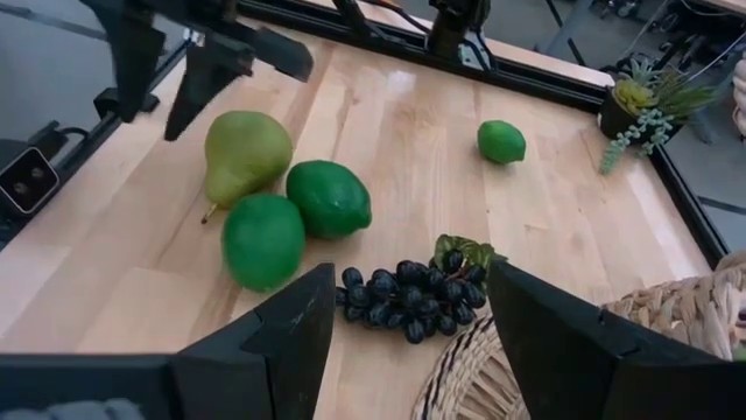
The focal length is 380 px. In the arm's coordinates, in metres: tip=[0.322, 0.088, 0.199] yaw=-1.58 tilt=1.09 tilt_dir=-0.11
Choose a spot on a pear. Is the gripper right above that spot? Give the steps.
Pear: at (247, 141)
Going straight down, the gripper lands: below the image
Offset right in the image ≈ -0.102 m
Offset up in the image ≈ 0.222 m
Image right, in the arm's axes = (cos(yaw), sin(yaw)) = (cos(-1.58), sin(-1.58)) = (-0.009, -1.000)
Image up, in the arm's axes = (-sin(yaw), cos(yaw)) = (1.000, -0.009)
Move = offset right · image right + offset up · image up = -0.102 · (-0.009, -1.000) + 0.222 · (1.000, -0.009) = (0.223, 0.100) m
Goal = tip + move = (0.322, 0.088) + (0.223, 0.100) = (0.545, 0.188) m
Distance to move = √(0.223² + 0.100²) = 0.244 m
Lined up (within 0.02 m)? 0.244 ≥ 0.02, so no
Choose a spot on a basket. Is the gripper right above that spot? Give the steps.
Basket: at (688, 308)
Going straight down, the gripper lands: below the image
Offset right in the image ≈ 0.145 m
Offset up in the image ≈ 0.021 m
Image right, in the arm's axes = (cos(yaw), sin(yaw)) = (cos(-1.58), sin(-1.58)) = (-0.009, -1.000)
Image up, in the arm's axes = (-sin(yaw), cos(yaw)) = (1.000, -0.009)
Move = offset right · image right + offset up · image up = 0.145 · (-0.009, -1.000) + 0.021 · (1.000, -0.009) = (0.020, -0.145) m
Goal = tip + move = (0.322, 0.088) + (0.020, -0.145) = (0.342, -0.057) m
Distance to move = √(0.020² + (-0.145)²) = 0.146 m
Lined up (within 0.02 m)? 0.146 ≥ 0.02, so no
